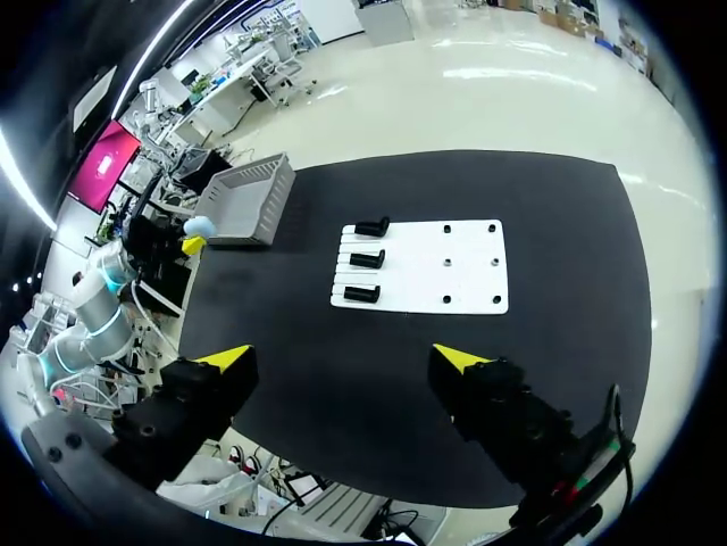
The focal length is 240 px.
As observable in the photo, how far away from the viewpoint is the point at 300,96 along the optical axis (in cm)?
253.0

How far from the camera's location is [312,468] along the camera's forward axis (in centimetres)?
32.1

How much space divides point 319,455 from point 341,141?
198.3cm

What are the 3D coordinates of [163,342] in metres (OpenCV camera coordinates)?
(-2.020, 0.833, 1.916)

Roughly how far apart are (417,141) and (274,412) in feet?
5.60

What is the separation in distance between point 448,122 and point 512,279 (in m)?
1.63

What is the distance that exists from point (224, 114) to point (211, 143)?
66.4 cm

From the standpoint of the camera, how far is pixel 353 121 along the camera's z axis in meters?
1.84

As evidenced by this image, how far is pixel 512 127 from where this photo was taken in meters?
1.20

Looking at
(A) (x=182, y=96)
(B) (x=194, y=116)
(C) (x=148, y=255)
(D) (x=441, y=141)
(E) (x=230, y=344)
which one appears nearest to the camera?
(C) (x=148, y=255)

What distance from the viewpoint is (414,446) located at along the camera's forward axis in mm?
284

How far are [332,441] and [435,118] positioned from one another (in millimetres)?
1956

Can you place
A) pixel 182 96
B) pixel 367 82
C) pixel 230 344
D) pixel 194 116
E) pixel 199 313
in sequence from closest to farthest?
pixel 230 344 < pixel 199 313 < pixel 367 82 < pixel 194 116 < pixel 182 96

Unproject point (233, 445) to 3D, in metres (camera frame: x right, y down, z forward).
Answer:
(-0.820, 1.262, 1.188)

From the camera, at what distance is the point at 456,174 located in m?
0.42

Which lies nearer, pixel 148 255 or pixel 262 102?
pixel 148 255

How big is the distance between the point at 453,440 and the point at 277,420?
0.32 metres

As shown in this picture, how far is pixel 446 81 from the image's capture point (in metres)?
1.62

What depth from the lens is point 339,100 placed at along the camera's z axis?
6.848 ft

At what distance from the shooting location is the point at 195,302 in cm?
59.5

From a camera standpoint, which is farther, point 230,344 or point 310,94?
point 310,94

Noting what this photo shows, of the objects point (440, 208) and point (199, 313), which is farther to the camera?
point (199, 313)

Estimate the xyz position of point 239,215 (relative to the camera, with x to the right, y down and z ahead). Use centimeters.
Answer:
(-33.0, -15.0, 65.3)
